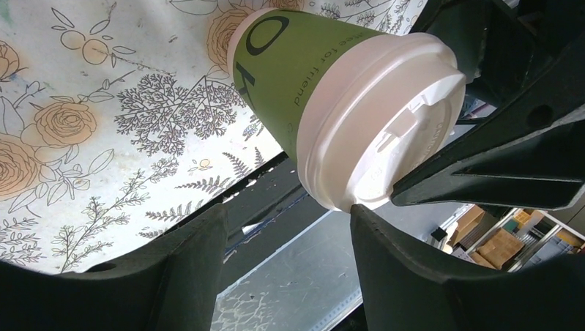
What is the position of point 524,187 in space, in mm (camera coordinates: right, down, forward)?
(112, 10, 150)

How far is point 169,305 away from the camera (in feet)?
0.257

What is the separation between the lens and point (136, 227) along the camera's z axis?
235 millimetres

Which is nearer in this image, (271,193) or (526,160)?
(526,160)

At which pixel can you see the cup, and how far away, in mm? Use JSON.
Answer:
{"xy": [305, 68], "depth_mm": 133}

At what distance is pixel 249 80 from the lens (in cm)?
16.6

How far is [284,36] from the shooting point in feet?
0.503

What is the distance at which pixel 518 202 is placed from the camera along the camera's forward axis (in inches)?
5.91

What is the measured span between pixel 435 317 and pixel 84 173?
0.202 m

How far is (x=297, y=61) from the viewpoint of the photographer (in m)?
0.138

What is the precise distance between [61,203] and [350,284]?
52.0 centimetres

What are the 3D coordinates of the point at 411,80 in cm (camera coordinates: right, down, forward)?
(4.3, -3.0, 11.2)

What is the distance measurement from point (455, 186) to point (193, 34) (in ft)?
0.535

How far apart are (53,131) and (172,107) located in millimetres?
63

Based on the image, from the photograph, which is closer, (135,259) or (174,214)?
(135,259)

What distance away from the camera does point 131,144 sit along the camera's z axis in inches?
7.72

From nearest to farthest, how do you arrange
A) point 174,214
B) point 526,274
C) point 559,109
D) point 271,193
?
1. point 526,274
2. point 559,109
3. point 174,214
4. point 271,193

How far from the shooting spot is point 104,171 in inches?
7.72
